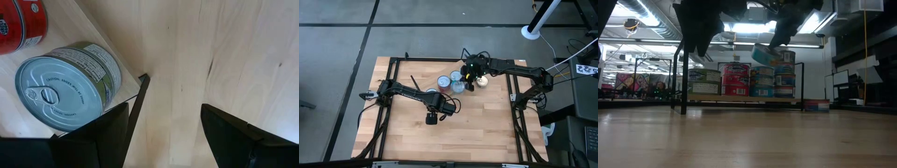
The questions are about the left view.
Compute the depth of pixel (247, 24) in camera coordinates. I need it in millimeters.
183 millimeters from the camera.
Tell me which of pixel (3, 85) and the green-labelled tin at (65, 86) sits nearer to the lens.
The green-labelled tin at (65, 86) sits closer.
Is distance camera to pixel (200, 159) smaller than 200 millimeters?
nope
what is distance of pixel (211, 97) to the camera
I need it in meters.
Estimated at 0.238 meters.
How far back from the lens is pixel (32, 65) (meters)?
It's 0.130 meters away.
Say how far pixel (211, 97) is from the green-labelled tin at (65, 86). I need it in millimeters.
approx 202 millimeters
